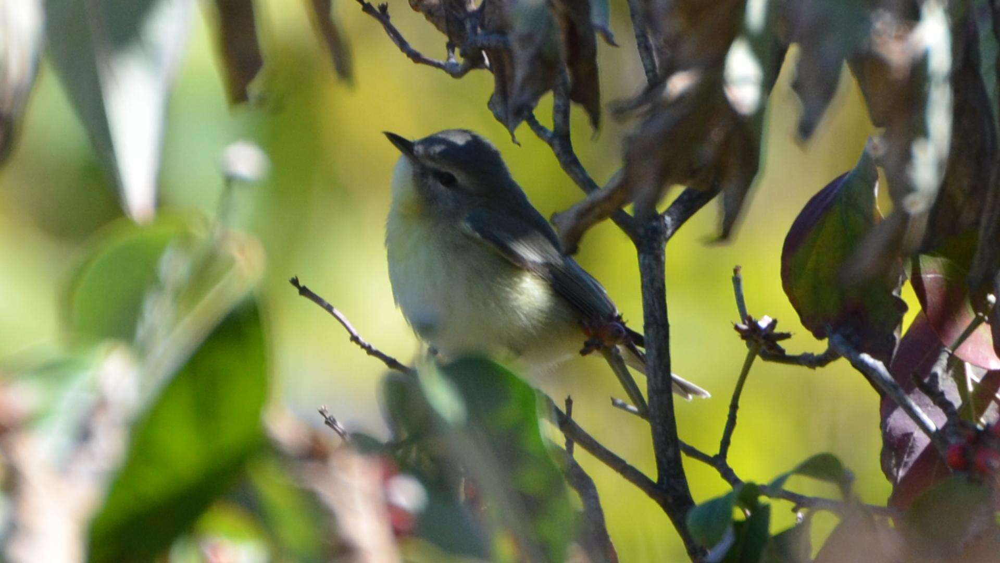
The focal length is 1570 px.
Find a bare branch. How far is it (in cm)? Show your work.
Location: (663, 380)
Edges: (645, 211), (693, 557)
Apparent size = √((693 - 645)² + (557 - 211)²) = 349 px
Real size ≈ 10.7 cm
Distance = focal length · real size / apparent size = 1570 · 10.7 / 349 = 48.1 cm
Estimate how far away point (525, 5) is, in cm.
38.3
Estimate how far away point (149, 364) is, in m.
0.323
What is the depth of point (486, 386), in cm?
33.4
